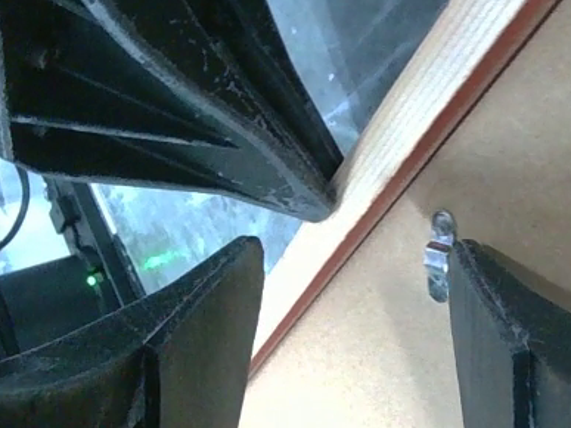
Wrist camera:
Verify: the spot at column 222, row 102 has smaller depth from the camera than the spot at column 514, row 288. Nope
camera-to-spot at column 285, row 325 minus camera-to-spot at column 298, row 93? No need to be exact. 8 centimeters
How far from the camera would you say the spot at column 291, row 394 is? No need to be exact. 25 centimeters
